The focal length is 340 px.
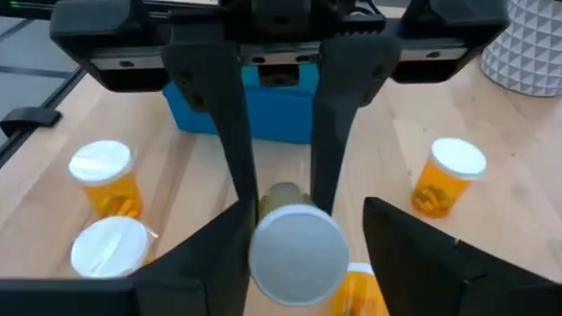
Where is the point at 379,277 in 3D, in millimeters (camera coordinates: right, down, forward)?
(27, 33, 94)

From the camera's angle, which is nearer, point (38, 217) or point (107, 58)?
point (107, 58)

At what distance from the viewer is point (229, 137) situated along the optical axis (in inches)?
5.29

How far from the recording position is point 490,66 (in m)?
0.509

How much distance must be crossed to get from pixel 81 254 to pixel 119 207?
8.0 centimetres

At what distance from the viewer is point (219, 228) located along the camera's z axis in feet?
0.263

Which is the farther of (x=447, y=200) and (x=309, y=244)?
(x=447, y=200)

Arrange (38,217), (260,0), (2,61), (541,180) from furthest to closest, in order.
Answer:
(2,61), (541,180), (38,217), (260,0)

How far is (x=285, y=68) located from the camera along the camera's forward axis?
0.168m

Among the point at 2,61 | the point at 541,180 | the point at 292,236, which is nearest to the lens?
the point at 292,236

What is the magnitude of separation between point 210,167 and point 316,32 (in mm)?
232

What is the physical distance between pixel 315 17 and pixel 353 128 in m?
0.279

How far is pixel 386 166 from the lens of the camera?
1.208ft

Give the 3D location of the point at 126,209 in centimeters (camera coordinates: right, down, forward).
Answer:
(-13.2, 4.4, 28.7)

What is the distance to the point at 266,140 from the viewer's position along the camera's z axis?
0.385m

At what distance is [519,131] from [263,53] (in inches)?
16.26

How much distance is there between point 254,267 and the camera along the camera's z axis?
88 mm

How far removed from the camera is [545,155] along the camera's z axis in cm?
39.6

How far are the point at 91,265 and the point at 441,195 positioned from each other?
0.278m

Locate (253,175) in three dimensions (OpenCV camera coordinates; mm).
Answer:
(-11, 7, 134)

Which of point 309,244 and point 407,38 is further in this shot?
point 407,38

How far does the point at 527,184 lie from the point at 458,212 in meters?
0.099

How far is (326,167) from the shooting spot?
134 mm
